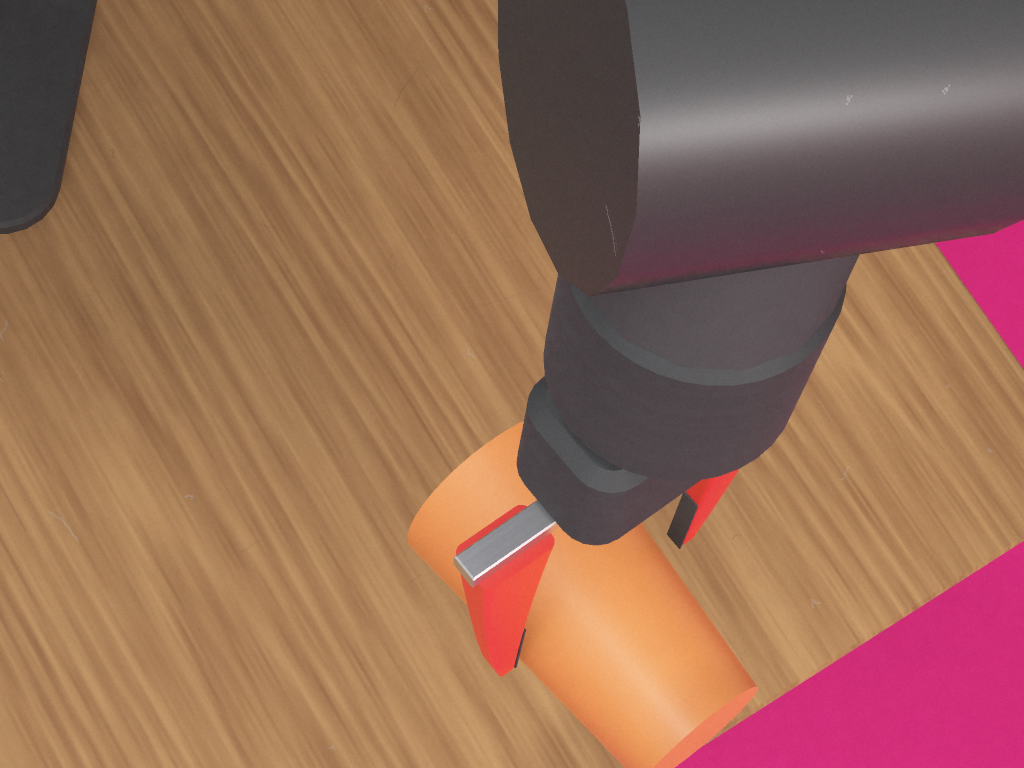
What's the depth of the cup seen at 599,621 in this frame (centimeters)? Round it.
56 centimetres.
Is the surface at 29,720 more distant from the camera than 30 centimetres? Write 1 for yes and 0 for no.
1
closer one? the surface at 405,419 / the surface at 760,145
The surface at 760,145.
